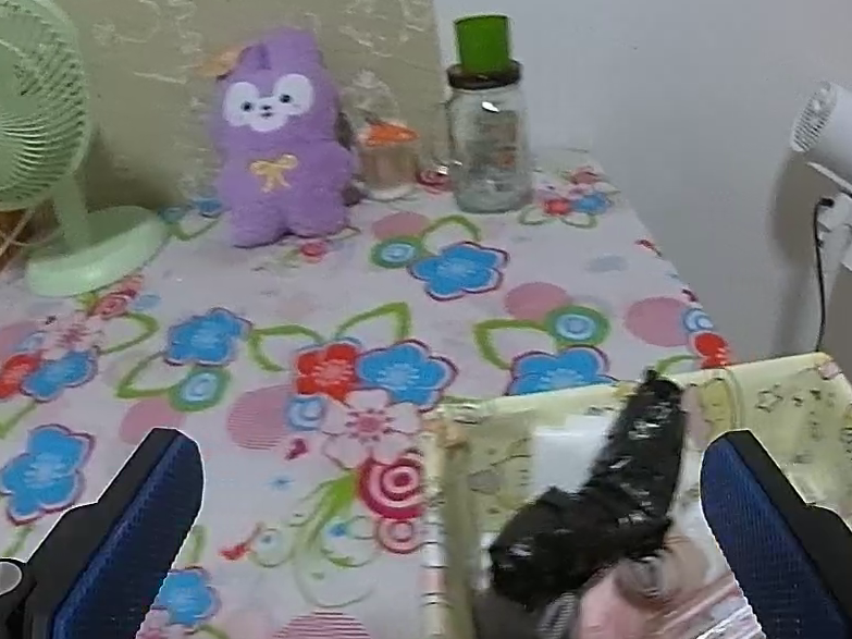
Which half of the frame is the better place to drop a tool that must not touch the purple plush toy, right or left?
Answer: Right
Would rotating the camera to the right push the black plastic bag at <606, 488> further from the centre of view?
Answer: No
